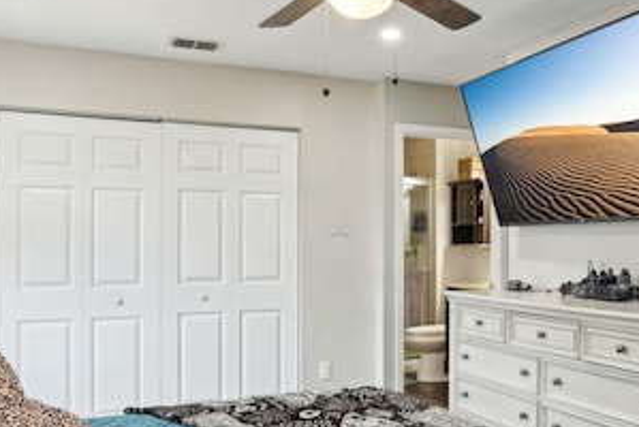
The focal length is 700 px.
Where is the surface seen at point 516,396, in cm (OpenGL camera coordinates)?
(97, -90, -329)

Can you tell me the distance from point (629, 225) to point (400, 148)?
210 centimetres

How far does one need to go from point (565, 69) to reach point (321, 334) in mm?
2608

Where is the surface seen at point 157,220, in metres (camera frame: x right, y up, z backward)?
(-1.03, -0.06, -4.71)

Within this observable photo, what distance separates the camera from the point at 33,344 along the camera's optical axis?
14.6 ft

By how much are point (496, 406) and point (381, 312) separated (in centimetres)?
165

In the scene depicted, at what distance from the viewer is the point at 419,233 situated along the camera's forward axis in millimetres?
6788

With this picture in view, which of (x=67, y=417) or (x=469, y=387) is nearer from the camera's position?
(x=67, y=417)

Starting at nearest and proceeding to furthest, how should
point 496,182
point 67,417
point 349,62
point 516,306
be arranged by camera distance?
point 67,417 → point 516,306 → point 496,182 → point 349,62

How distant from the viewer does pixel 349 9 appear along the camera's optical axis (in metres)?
2.39

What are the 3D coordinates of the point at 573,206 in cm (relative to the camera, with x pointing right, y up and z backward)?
(131, 4, -346)

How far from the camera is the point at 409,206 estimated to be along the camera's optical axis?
22.7ft

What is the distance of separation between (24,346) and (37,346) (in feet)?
0.23

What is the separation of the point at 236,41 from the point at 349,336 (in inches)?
85.6

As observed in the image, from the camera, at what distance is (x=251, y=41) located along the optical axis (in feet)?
14.1

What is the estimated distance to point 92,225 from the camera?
4.59m

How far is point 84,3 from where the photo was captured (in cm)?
373

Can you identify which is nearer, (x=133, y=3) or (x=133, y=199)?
(x=133, y=3)

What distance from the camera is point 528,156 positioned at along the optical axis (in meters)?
3.66

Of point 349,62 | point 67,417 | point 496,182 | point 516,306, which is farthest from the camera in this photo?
point 349,62

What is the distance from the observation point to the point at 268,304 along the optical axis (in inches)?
194

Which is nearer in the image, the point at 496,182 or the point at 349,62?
the point at 496,182

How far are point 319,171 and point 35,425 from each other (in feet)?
11.4
